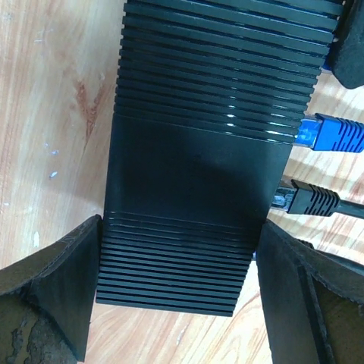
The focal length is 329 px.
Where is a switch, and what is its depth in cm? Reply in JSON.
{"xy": [197, 151], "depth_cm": 11.9}
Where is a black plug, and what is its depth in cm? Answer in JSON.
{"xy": [307, 201], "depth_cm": 14.2}
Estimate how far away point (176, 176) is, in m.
0.123
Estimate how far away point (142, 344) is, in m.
0.199
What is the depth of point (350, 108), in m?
0.147
